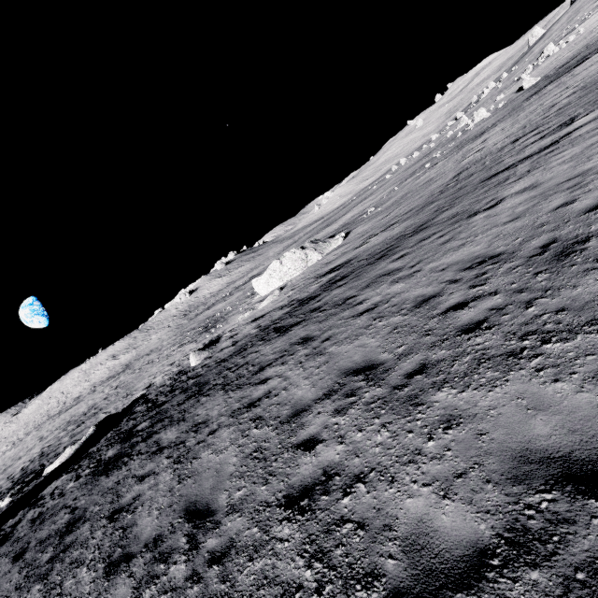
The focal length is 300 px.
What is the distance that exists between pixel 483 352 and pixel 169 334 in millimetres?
61408

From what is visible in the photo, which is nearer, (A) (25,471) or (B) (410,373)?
(B) (410,373)

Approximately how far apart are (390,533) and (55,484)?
1646cm

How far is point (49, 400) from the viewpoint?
67.9m

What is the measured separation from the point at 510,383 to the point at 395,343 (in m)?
2.79

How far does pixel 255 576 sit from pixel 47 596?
5524 millimetres

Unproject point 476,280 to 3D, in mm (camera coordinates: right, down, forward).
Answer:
(4044, -414, 6793)

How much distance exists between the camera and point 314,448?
16.9ft

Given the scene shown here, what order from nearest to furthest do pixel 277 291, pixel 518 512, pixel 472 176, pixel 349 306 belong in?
1. pixel 518 512
2. pixel 349 306
3. pixel 472 176
4. pixel 277 291

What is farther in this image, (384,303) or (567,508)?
(384,303)

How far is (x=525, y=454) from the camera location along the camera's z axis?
3043 mm

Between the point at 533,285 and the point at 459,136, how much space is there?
45.1 metres

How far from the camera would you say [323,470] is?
4.59m

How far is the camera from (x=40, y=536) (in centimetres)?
874

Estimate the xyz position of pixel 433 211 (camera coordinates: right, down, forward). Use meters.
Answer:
(6.88, -4.49, 15.35)

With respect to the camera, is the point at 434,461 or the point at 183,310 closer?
the point at 434,461

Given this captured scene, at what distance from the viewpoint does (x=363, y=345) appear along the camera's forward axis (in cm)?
744

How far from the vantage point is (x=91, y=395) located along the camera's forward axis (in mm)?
48094

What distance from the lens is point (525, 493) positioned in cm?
276

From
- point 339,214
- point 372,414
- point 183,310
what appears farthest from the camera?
point 183,310

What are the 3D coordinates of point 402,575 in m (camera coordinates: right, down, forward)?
(0.97, 2.60, 2.81)

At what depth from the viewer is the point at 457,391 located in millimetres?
4316

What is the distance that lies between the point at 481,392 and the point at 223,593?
4.18m
